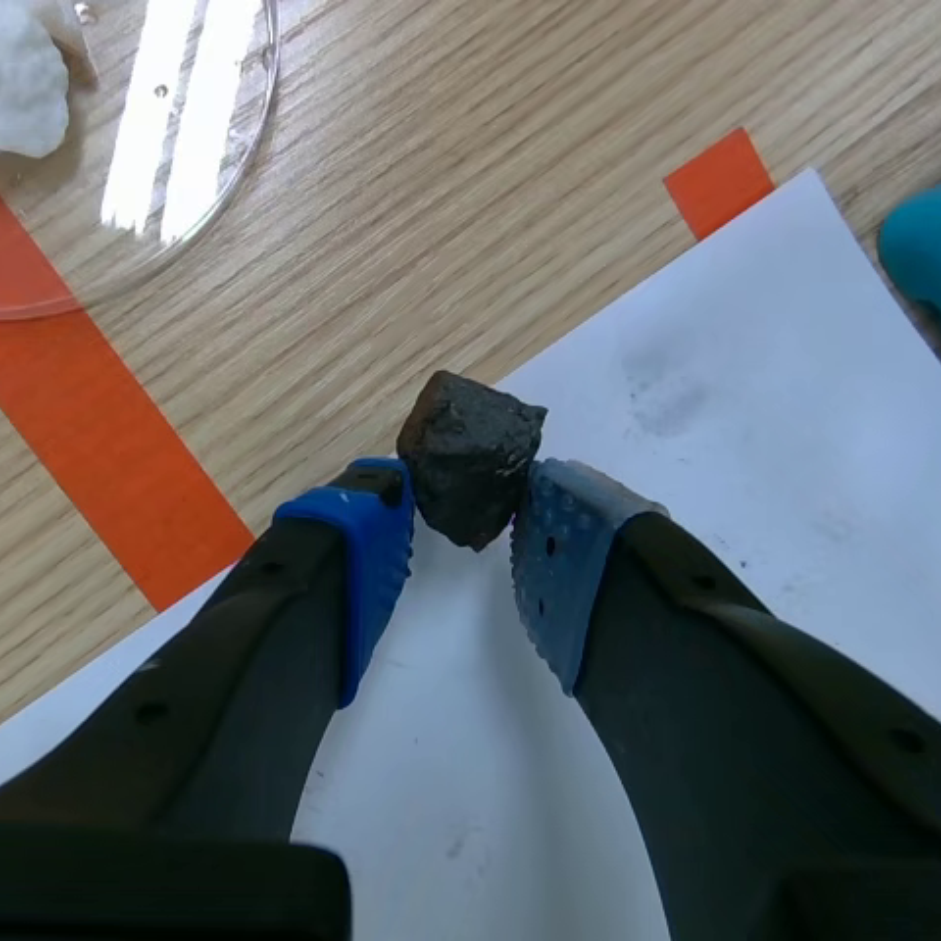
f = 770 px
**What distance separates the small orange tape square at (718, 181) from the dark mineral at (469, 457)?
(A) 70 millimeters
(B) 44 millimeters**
(A) 70 millimeters

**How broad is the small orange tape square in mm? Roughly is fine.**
13 millimeters

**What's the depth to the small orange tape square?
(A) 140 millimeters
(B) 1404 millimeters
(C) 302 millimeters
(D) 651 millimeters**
(A) 140 millimeters

